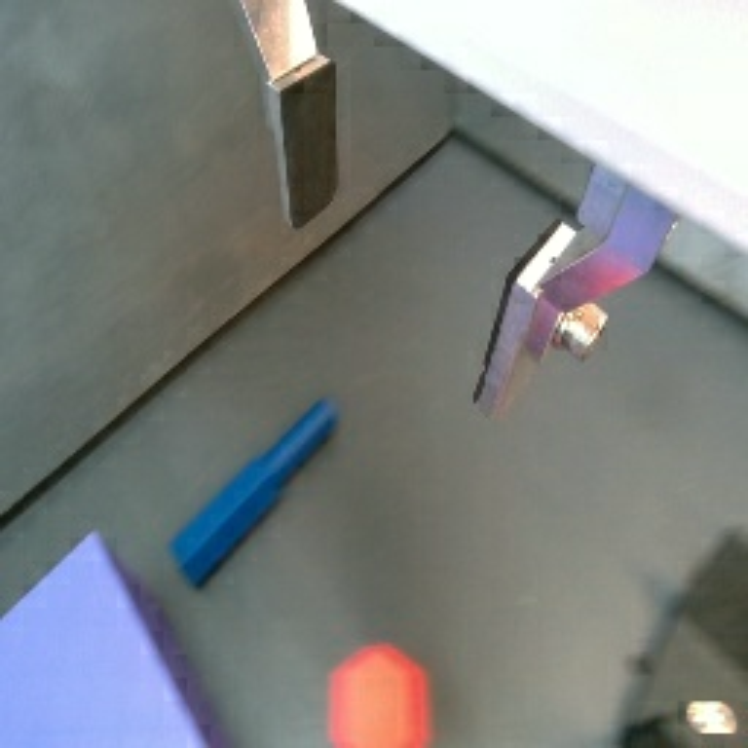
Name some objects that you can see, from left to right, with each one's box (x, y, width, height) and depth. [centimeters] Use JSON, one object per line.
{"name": "purple block", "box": [0, 535, 225, 213], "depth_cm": 16.5}
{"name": "blue plastic peg", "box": [172, 400, 167, 187], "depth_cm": 22.1}
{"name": "red hexagonal block", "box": [330, 646, 100, 102], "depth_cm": 11.8}

